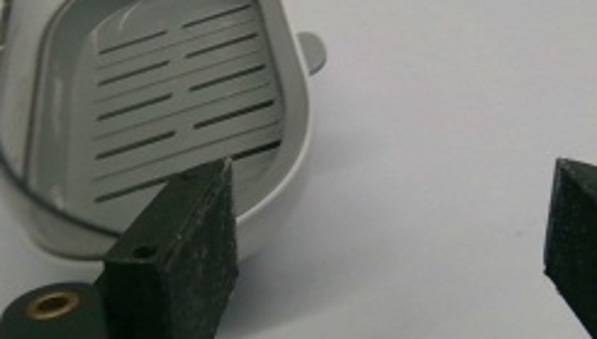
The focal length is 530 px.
(1) Next: the spot at pixel (x=103, y=130) or the spot at pixel (x=325, y=79), which is closer to the camera? Reply in plain English.
Solution: The spot at pixel (x=103, y=130) and the spot at pixel (x=325, y=79) differ in depth, and the closer of them is the spot at pixel (x=103, y=130).
(2) Give the depth of the spot at pixel (x=254, y=69) relative to the camera. Reply in plain English.
Solution: The distance between the camera and the spot at pixel (x=254, y=69) comes out to 7 inches.
(3) Estimate the distance from the camera to the spot at pixel (x=188, y=108). Reply in plain English.
Solution: The spot at pixel (x=188, y=108) lies at roughly 7 inches from the camera.
(4) Depth ordering question: the spot at pixel (x=81, y=28) in front of the spot at pixel (x=181, y=201) relative to the camera? (yes/no)
Solution: No.
(5) How far does the spot at pixel (x=218, y=45) lie from the point of view of this shot? Reply in plain English.
Solution: The camera sees the spot at pixel (x=218, y=45) at a depth of 7 inches.
